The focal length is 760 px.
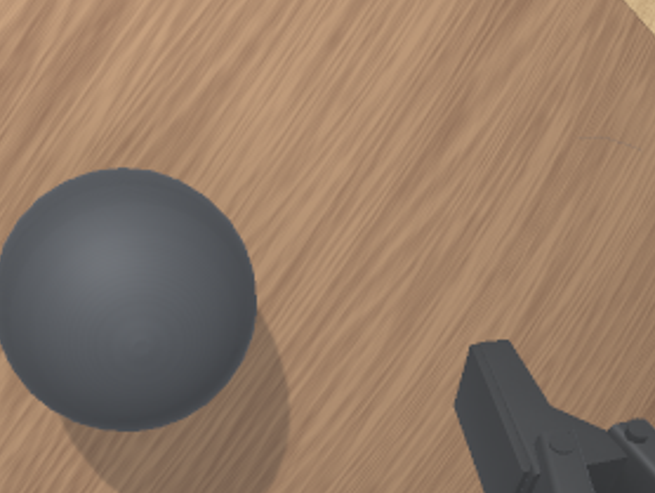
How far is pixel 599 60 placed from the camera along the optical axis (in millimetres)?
264

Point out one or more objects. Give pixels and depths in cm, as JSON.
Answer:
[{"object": "ball", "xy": [123, 300], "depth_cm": 15.4}]

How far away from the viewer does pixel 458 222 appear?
0.256 m

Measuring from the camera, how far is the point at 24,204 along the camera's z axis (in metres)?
0.203

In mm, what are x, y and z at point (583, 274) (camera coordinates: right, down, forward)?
(98, 12, 282)

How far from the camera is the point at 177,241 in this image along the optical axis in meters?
0.163

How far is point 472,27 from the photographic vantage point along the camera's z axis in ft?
0.792

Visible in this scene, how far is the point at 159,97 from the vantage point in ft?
0.690

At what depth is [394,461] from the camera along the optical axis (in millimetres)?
270

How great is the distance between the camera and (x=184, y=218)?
16.8 centimetres
